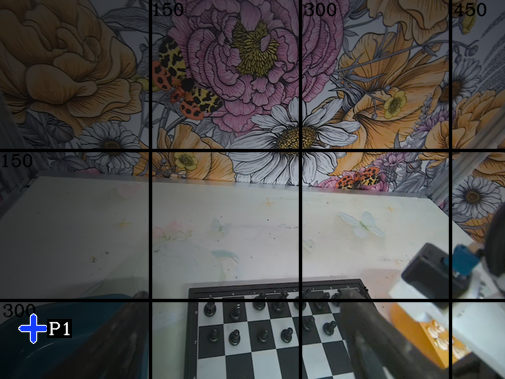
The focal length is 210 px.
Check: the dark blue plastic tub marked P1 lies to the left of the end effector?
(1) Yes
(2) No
1
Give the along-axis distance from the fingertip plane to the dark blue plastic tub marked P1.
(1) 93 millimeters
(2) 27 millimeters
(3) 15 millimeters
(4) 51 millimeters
1
